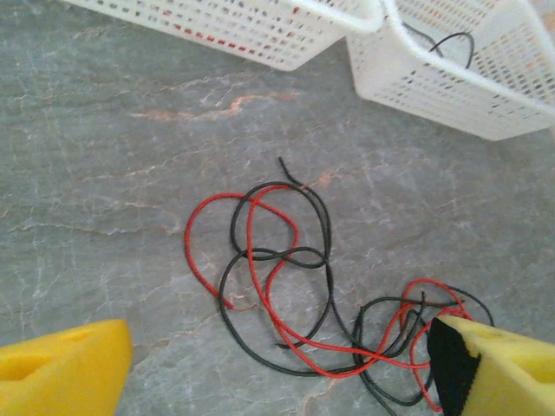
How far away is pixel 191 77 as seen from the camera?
316mm

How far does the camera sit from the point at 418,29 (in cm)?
54.4

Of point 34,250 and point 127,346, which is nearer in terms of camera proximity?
point 127,346

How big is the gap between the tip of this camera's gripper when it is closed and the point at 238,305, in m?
0.17

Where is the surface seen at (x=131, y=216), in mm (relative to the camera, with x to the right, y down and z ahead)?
(-103, 5, 246)

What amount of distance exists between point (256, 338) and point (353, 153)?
224mm

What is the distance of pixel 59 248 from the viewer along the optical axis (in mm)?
218

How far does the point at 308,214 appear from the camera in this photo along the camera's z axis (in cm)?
31.8

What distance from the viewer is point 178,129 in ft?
0.95

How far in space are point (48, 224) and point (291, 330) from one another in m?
0.18

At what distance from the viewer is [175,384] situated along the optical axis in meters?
0.22

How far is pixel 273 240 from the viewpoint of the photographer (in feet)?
0.95

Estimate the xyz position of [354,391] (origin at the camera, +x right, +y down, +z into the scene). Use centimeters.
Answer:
(6.5, 14.6, 27.1)

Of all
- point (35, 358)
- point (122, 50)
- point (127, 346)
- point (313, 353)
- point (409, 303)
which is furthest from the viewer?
point (409, 303)

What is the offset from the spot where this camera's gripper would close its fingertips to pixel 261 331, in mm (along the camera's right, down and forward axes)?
(-10, 58, 163)

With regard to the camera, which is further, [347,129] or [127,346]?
[347,129]

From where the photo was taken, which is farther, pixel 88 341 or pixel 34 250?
pixel 34 250

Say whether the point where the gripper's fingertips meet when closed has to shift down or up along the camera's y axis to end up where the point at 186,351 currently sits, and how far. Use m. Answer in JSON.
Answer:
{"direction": "down", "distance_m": 0.061}

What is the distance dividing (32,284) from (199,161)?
14.5 cm

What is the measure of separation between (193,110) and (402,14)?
1.364 ft

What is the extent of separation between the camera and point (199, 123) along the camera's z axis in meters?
0.30

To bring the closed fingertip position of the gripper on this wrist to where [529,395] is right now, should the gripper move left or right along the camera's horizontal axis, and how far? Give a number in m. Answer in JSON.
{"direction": "right", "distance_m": 0.042}

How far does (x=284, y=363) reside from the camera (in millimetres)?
255

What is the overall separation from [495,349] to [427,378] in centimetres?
28.5

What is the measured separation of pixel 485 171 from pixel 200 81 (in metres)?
0.42

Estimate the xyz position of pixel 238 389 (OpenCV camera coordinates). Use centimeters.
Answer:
(-2.4, 12.5, 23.4)

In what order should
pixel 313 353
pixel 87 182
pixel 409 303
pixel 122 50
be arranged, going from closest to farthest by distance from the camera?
pixel 87 182, pixel 313 353, pixel 122 50, pixel 409 303
